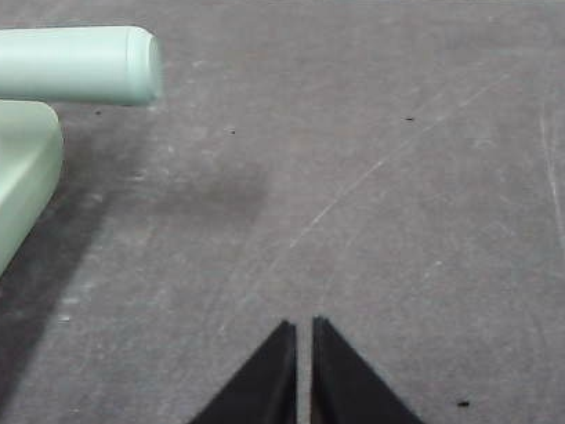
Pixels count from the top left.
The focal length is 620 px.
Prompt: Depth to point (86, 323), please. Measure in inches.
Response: about 11.2 inches

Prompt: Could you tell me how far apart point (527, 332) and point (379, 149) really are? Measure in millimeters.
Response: about 167 millimeters

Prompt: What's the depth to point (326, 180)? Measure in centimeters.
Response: about 37.9 centimeters

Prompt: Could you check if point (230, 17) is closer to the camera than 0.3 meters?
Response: no

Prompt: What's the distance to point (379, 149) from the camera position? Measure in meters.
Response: about 0.408 meters

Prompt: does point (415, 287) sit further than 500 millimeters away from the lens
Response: no

